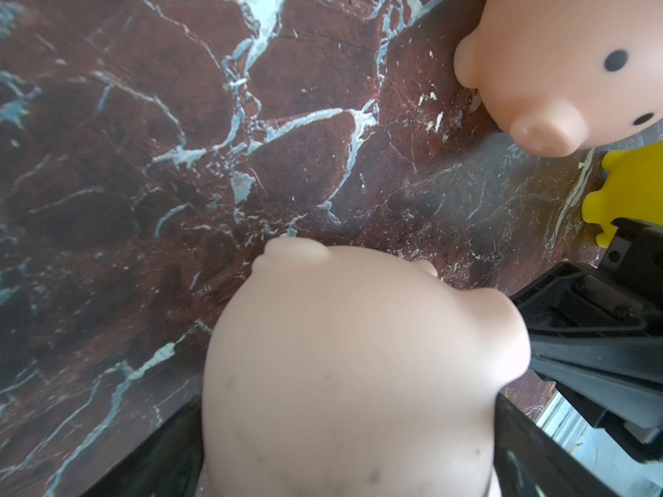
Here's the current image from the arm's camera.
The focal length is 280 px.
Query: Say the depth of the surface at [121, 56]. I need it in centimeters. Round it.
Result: About 11 cm from the camera.
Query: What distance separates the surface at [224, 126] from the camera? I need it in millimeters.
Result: I'd say 126 mm.
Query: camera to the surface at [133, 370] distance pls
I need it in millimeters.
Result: Its depth is about 127 mm.
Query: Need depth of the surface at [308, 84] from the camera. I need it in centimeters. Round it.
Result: Roughly 14 cm.
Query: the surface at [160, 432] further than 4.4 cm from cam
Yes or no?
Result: yes
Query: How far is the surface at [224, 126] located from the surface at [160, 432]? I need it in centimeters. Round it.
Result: That's roughly 11 cm.
